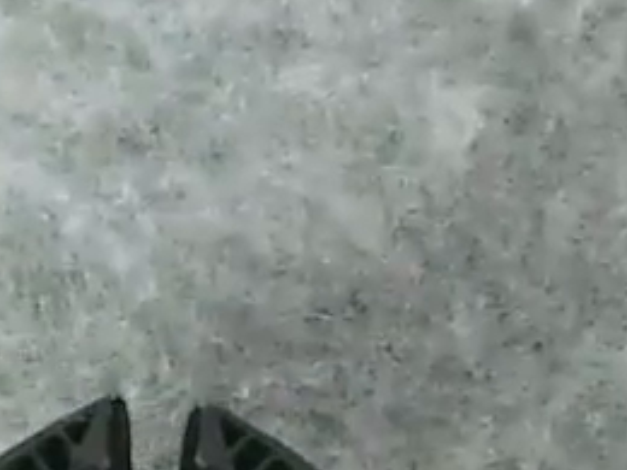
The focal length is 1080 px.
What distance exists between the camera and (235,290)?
163 mm

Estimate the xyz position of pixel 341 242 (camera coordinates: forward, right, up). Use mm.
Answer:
(167, 4, -1)

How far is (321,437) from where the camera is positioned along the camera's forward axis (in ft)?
0.538

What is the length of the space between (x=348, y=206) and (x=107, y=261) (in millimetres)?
38

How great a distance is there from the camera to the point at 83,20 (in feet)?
0.536

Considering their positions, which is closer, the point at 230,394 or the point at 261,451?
the point at 261,451

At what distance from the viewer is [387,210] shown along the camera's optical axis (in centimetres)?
16.9

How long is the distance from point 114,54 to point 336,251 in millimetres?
45

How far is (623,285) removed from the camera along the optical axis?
0.576ft

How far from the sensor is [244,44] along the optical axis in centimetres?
16.7

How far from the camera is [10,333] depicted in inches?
6.17

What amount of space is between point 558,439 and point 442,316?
2.6 centimetres

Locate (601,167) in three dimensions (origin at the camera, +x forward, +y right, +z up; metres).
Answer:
(0.177, 0.045, 0.011)

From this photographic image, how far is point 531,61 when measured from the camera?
0.176 metres

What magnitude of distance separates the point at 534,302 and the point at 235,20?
6.4 cm

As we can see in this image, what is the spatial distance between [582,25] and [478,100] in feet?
0.069

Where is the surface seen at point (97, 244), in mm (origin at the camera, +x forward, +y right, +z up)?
(160, -32, -1)

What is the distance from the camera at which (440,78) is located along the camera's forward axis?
0.173 m

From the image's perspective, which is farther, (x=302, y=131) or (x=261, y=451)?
(x=302, y=131)

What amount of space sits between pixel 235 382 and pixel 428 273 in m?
0.034

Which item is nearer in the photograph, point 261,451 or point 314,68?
point 261,451
